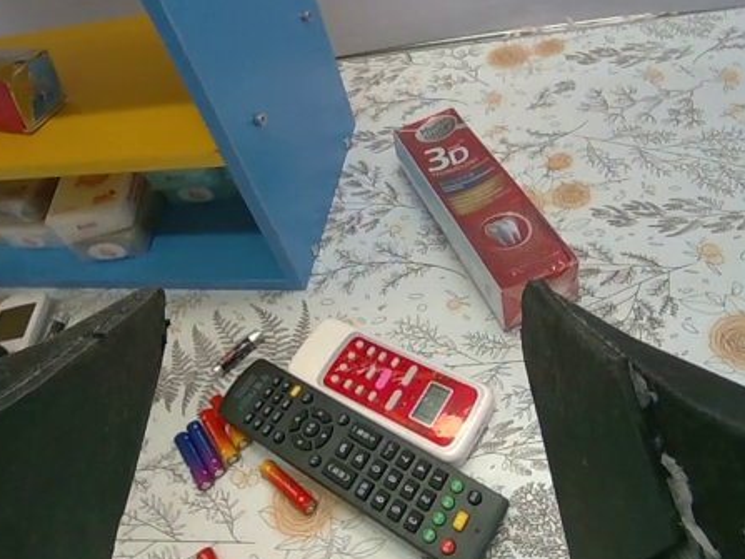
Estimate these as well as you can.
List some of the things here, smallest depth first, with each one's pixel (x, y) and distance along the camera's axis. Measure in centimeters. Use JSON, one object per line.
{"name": "orange battery", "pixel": [305, 503], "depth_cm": 38.0}
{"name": "red and white remote", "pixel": [445, 414], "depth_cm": 38.7}
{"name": "purple battery", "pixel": [210, 458], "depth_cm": 41.3}
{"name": "purple battery", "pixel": [190, 456], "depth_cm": 42.0}
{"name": "red toothpaste box", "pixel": [504, 242], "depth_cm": 43.0}
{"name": "orange battery", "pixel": [214, 424], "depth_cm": 43.1}
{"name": "small beige box", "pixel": [84, 207], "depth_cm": 53.5}

